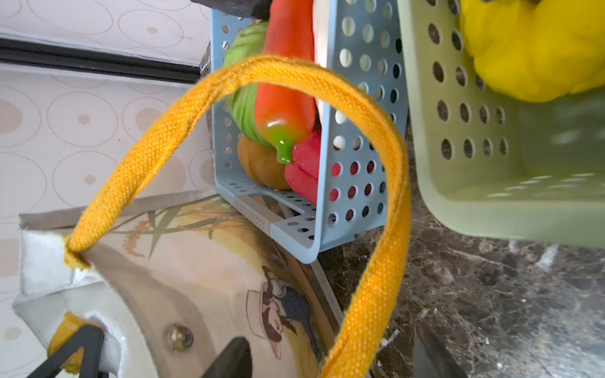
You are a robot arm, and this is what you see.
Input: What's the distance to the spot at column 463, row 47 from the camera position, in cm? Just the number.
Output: 12.0
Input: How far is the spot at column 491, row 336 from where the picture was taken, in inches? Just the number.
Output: 6.7
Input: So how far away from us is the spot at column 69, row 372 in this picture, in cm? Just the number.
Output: 26.0
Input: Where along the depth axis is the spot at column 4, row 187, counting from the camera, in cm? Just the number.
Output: 54.1
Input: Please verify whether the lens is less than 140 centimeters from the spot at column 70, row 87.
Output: Yes.
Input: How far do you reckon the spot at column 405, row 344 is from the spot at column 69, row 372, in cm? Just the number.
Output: 27.4
